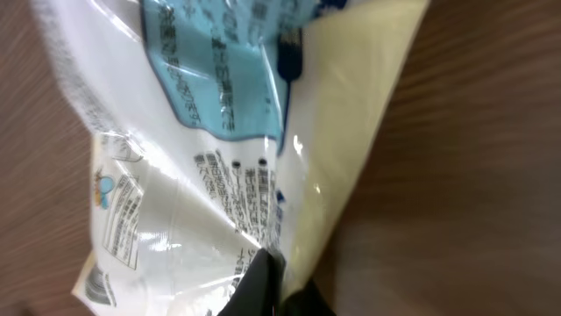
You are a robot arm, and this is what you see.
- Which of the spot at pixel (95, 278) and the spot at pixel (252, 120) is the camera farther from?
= spot at pixel (95, 278)
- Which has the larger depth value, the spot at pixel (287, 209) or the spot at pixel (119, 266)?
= spot at pixel (119, 266)
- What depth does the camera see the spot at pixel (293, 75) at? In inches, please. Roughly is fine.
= 4
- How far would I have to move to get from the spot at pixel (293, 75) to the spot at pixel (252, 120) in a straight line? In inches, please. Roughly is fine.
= 1
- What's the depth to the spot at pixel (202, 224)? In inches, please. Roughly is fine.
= 5
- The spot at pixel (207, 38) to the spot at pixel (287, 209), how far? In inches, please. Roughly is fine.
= 3
